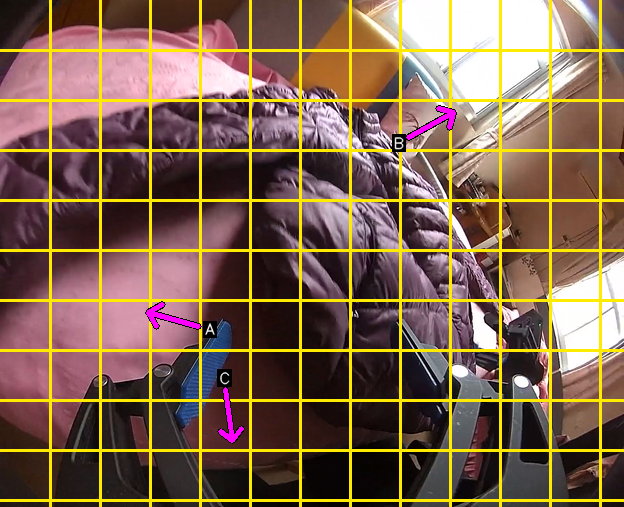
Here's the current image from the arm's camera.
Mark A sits 128 mm from the camera.
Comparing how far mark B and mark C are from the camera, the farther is mark B.
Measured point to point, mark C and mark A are 100 mm apart.
